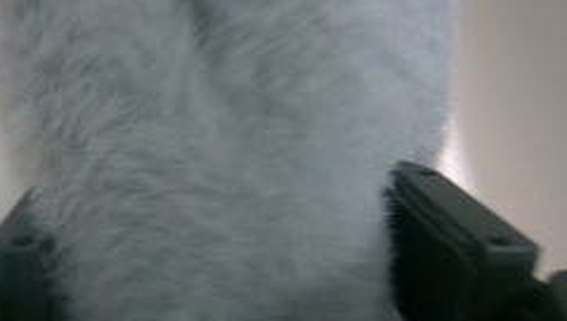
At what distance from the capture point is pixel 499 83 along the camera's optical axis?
0.697ft

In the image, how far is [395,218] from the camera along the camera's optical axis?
9.5 centimetres

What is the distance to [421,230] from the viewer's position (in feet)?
0.290

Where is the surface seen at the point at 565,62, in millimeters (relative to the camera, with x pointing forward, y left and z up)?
(229, -112, 38)

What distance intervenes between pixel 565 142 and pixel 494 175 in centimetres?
3.9

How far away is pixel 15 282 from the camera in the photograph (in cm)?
7.1

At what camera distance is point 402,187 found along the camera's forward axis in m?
0.096

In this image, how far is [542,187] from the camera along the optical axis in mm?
210

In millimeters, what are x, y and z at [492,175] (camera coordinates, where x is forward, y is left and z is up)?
(202, -76, -6)

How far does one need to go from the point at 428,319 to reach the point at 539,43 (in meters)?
0.173

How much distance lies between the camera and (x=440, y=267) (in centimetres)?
8.4

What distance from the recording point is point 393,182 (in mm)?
98

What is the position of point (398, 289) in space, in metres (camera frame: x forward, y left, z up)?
(0.094, -0.020, -0.023)

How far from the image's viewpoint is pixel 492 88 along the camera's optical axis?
211mm
